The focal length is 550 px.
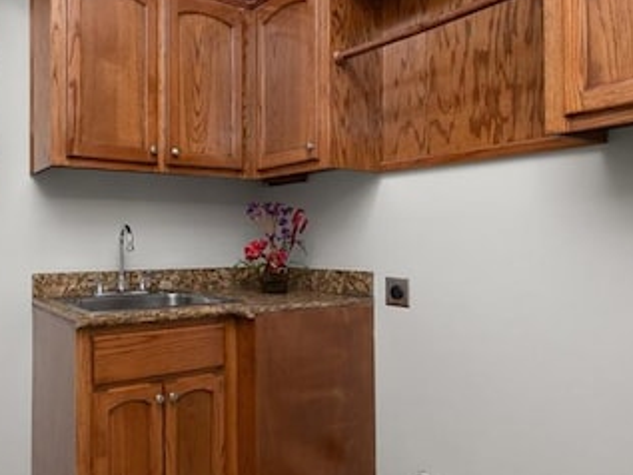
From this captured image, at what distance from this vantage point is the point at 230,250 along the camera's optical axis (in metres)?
2.73

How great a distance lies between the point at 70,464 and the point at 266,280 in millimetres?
1148

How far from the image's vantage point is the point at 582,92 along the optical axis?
5.03 feet

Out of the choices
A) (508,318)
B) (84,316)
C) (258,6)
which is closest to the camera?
(84,316)

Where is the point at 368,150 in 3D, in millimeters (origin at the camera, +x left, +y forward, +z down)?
(-183, 2337, -351)

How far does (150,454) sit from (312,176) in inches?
56.9

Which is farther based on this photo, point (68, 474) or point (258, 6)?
point (258, 6)

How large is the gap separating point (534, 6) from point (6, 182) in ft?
6.46

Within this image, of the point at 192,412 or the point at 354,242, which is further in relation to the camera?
the point at 354,242

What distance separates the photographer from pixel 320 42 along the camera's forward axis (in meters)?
2.21

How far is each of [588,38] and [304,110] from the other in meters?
1.01

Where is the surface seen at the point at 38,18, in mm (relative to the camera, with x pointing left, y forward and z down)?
(1089, 1982, -863)

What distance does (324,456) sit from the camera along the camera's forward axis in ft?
7.18

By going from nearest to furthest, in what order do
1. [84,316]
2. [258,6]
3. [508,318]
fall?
[84,316], [508,318], [258,6]

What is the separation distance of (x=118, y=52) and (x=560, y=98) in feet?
4.87

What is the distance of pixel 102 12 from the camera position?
78.2 inches

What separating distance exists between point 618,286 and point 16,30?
227 cm

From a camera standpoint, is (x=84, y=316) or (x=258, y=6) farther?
(x=258, y=6)

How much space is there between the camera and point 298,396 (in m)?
2.09

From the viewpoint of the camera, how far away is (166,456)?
6.04 ft

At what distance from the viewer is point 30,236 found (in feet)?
6.77

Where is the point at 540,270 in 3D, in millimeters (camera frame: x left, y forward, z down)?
(-673, 1943, 106)

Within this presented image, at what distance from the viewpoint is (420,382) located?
223cm
